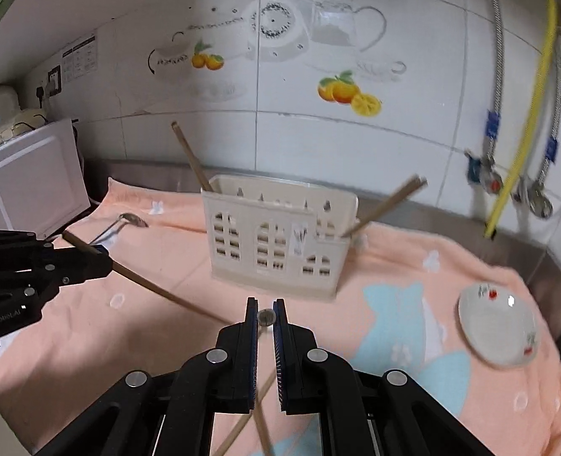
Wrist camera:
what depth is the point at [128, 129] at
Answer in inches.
18.9 inches, roughly.

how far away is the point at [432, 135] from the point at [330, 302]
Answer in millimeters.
About 304 millimeters, straight-line.

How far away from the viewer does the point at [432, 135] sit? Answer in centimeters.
Maybe 34.1 centimeters.

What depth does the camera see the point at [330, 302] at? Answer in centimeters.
35.8 centimeters from the camera.

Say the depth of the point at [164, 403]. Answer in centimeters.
Looks like 5.6 centimeters.

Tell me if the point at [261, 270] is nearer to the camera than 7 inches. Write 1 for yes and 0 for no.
0

